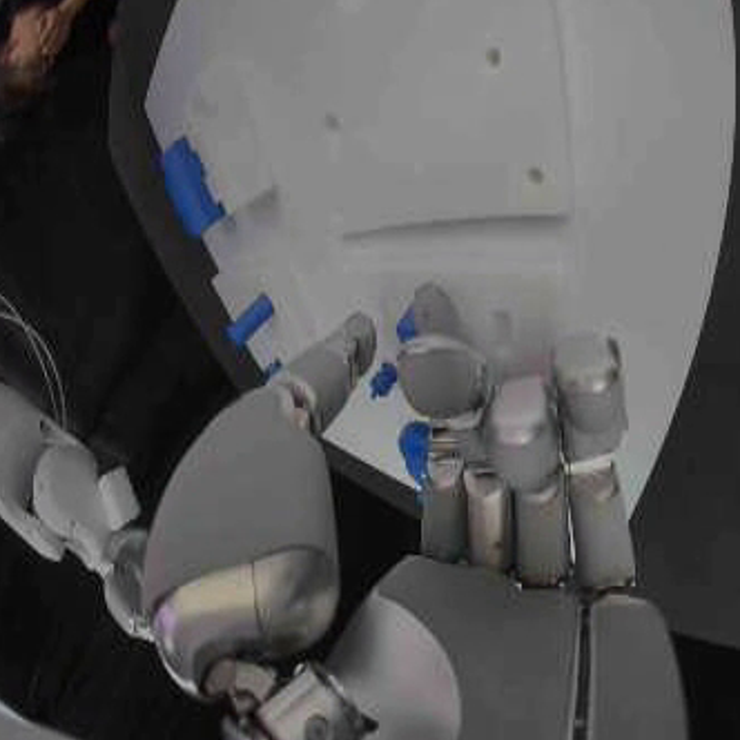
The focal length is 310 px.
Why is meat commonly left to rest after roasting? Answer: Resting allows the juices to redistribute, so that less liquid is lost when the meat is carved.
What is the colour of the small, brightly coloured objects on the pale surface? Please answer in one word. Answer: Blue
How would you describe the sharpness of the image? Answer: The image is somewhat soft and blurry, with little fine detail.
Say which is more distant from the camera: pixel column 400, row 437 or pixel column 627, row 226. Answer: pixel column 400, row 437
Depth check: is pixel column 197, row 375 in front of pixel column 471, row 284 from the camera's point of view? Reply YES or NO. Answer: NO
What's the z-distance of the spot @ column 437, row 76 from the camera? Answer: 77mm
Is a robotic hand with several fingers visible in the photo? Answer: Yes, it is.
